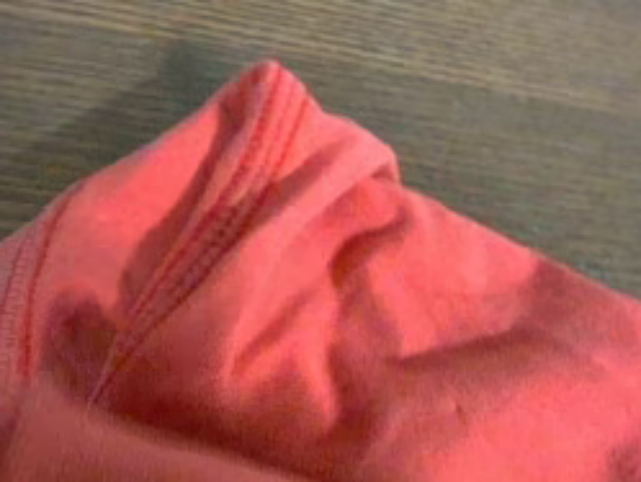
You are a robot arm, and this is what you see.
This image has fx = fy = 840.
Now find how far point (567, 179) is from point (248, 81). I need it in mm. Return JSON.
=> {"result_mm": 93}
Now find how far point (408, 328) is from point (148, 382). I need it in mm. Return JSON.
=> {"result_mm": 53}
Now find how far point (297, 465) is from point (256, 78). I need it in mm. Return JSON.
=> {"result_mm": 78}
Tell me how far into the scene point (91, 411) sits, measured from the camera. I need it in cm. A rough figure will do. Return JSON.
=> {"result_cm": 14}
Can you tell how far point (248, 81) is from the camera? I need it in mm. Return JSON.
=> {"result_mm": 175}
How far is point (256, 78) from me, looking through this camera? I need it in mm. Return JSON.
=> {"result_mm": 174}
